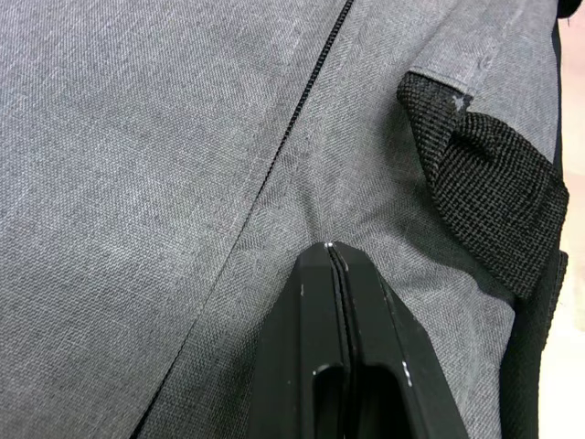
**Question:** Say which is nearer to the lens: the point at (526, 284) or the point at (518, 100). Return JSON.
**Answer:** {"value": "point at (526, 284)"}

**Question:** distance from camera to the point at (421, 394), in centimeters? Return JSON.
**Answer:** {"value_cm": 5.6}

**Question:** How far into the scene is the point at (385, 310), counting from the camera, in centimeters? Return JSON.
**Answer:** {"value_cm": 6.8}

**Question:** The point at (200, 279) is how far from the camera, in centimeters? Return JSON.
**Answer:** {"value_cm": 8.7}

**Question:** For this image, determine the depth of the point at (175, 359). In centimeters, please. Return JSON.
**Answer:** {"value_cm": 8.0}

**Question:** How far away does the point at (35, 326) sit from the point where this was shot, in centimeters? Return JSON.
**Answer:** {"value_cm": 7.4}

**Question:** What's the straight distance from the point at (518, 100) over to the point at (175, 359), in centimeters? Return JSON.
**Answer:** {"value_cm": 13.0}

